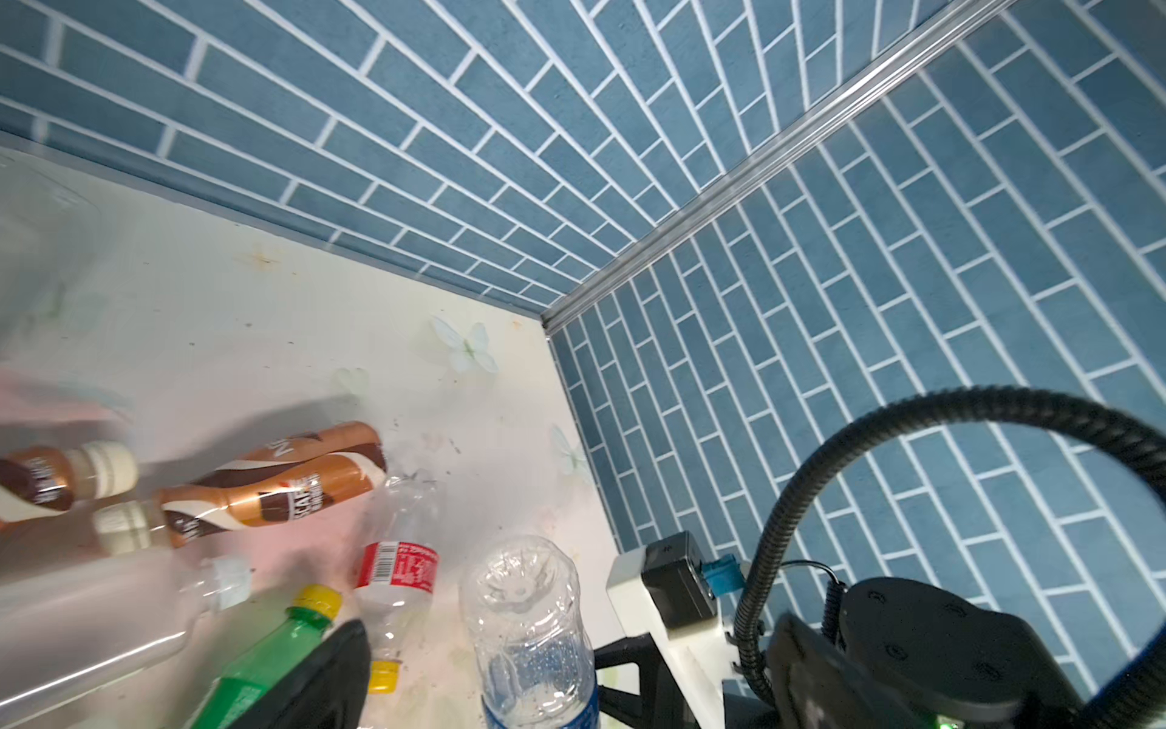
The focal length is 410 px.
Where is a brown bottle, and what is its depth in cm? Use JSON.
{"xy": [305, 472], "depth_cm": 30.0}
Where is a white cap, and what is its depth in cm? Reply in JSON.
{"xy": [115, 466], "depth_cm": 24.4}
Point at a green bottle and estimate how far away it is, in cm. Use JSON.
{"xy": [277, 654], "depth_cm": 25.5}
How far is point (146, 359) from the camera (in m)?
0.30
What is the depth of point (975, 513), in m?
0.49
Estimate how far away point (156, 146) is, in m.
0.35
